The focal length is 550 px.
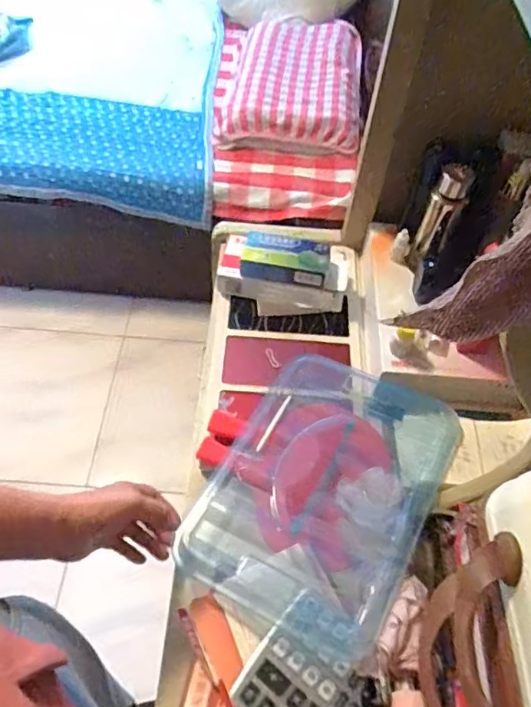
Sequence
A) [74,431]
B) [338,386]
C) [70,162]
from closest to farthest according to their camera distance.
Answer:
[338,386]
[70,162]
[74,431]

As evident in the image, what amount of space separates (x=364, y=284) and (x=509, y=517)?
50.2 centimetres

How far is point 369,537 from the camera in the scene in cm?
60.4

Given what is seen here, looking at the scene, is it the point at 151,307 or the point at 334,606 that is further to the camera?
the point at 151,307

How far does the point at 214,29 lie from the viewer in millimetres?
1909

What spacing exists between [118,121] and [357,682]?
1.514m

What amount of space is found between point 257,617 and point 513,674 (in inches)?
10.13

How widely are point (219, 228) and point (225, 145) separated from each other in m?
0.699

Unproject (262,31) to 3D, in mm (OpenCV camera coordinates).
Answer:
(-11, -1038, 1776)

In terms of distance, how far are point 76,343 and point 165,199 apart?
60.8 centimetres

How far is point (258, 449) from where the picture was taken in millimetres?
663

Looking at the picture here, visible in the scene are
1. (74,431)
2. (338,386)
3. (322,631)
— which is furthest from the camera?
(74,431)

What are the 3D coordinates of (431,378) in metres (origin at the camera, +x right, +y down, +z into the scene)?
(0.217, 0.033, 0.720)

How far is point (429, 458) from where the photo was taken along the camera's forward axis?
654mm

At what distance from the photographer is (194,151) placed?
4.991 ft

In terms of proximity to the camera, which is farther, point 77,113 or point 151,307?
point 151,307

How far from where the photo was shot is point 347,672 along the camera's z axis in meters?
0.550

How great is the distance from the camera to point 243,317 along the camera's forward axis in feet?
2.857

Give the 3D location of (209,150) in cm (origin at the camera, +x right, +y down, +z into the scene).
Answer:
(-15.5, -56.6, 153.9)

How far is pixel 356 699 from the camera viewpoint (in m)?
0.541

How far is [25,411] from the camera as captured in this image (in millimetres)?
1811

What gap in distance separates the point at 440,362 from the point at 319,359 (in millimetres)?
163
